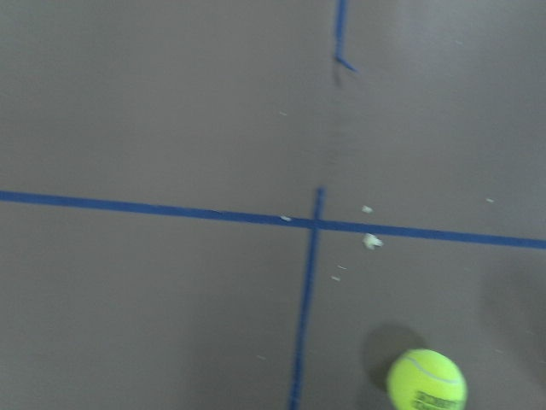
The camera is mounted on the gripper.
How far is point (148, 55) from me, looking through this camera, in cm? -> 39.8 centimetres
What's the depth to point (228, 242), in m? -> 0.403 metres
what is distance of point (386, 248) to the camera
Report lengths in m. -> 0.417 metres
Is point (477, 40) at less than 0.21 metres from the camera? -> nope
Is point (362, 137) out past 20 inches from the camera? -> nope
